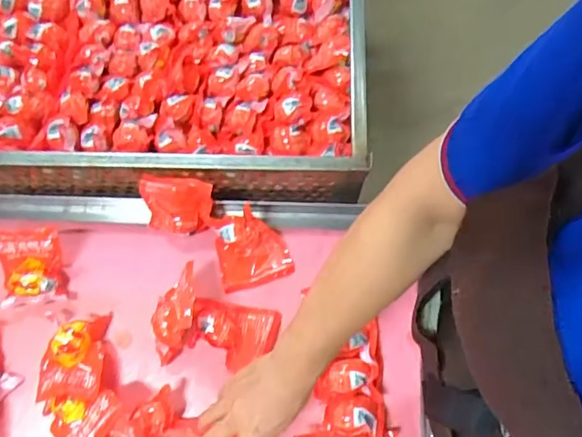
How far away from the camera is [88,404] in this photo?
1.992 ft

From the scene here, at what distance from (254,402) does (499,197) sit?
1.126 ft

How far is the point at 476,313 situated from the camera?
0.304 metres

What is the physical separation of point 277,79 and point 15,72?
1.277 ft

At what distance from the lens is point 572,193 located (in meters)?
0.234

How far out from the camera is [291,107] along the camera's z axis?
0.734m

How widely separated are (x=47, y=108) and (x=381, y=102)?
1.463 meters

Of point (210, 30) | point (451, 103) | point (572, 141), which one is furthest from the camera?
point (451, 103)

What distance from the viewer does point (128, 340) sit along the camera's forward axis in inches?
26.36

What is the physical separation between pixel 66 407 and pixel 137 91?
43.8 centimetres

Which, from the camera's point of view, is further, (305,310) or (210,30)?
(210,30)

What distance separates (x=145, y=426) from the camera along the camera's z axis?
1.960 ft

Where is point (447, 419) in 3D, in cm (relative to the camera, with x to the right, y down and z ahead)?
(13.4, 17.2, 43.3)

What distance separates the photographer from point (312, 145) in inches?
28.97

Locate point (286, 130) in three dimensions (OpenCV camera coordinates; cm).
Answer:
(-0.7, -12.8, 73.6)

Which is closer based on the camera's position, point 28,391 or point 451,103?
point 28,391

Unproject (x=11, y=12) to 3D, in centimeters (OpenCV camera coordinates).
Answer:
(-44.3, -32.7, 80.5)

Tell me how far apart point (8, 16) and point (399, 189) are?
2.385ft

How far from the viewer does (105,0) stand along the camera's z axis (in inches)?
32.57

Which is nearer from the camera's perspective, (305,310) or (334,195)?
(305,310)

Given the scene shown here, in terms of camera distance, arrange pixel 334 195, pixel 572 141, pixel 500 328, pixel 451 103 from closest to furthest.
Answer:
pixel 572 141 → pixel 500 328 → pixel 334 195 → pixel 451 103

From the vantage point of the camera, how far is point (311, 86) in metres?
0.738

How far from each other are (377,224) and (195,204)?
0.322 m
